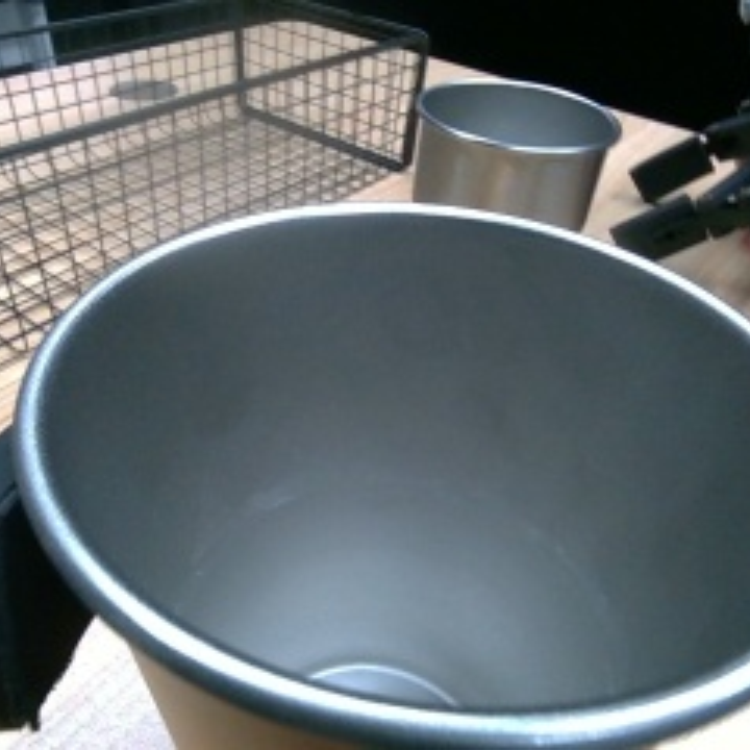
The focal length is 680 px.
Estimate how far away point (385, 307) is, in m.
0.11
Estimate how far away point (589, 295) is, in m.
0.10
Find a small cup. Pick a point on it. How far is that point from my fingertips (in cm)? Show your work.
Where the fingertips would meet: pixel (398, 420), depth: about 11.4 cm
Small cup: pixel (514, 148), depth: about 23.2 cm
Ahead = object depth - fingertip depth = 23.2 - 11.4 = 11.8 cm
Right of the fingertips: about 5.0 cm
Down from the fingertips: about -8.5 cm
Total distance = sqrt(ahead^2 + right^2 + down^2) = sqrt(11.8^2 + 5.0^2 + (-8.5)^2) = 15.4 cm
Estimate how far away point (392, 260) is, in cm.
10.5
